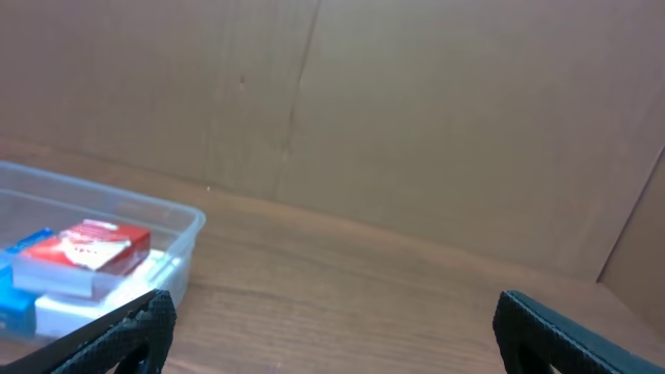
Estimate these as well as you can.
jaw tips to the container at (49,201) forward along the gripper's pointing direction ... 10.6 inches
the container lateral displacement relative to the gripper ... 12.8 inches left
